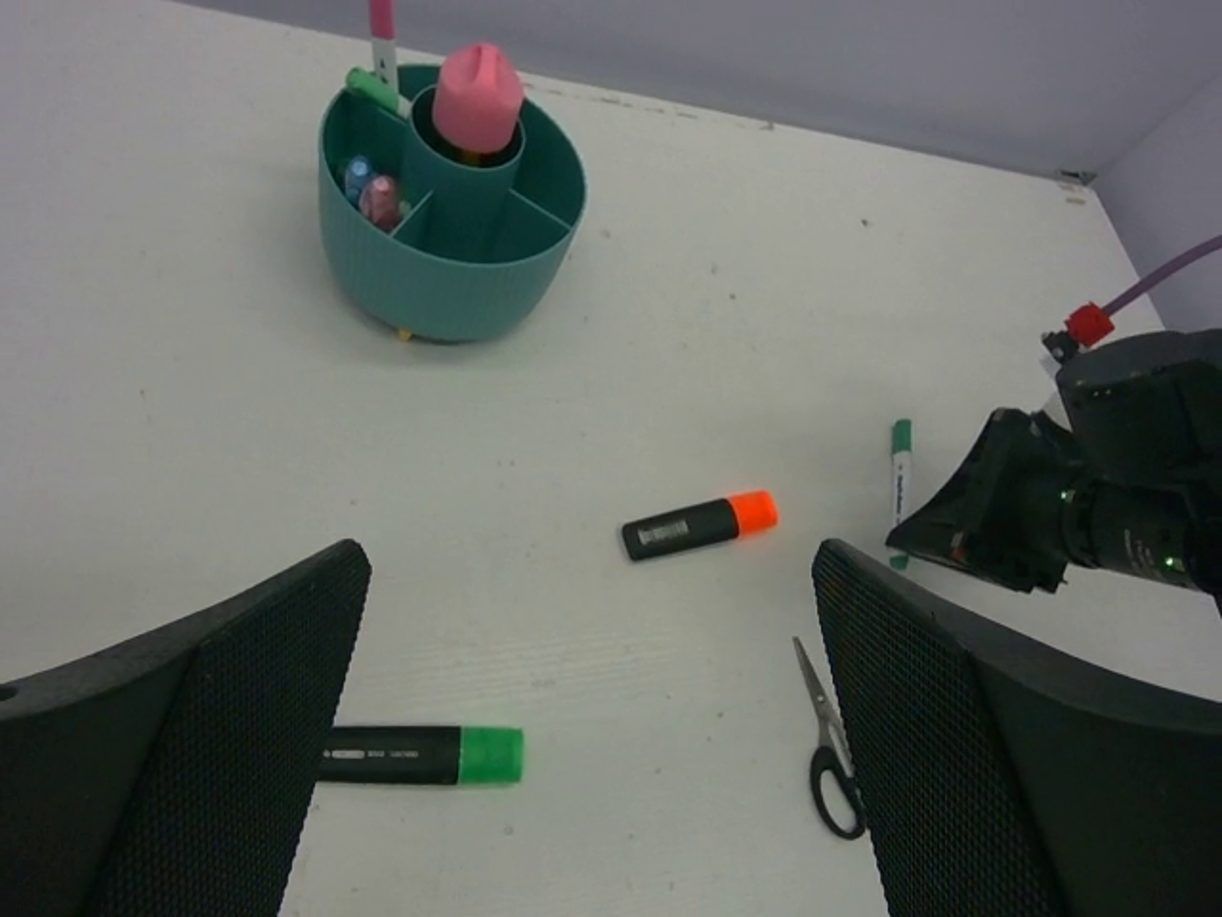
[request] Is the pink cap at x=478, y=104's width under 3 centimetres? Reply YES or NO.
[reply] NO
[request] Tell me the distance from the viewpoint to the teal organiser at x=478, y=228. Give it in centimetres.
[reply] 42.7 centimetres, roughly.
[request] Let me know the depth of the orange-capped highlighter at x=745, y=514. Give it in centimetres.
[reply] Around 47.8 centimetres.
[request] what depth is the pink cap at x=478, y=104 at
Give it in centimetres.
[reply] 36.3 centimetres from the camera.
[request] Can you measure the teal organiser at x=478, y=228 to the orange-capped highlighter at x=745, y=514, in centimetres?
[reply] Around 23.9 centimetres, point to point.
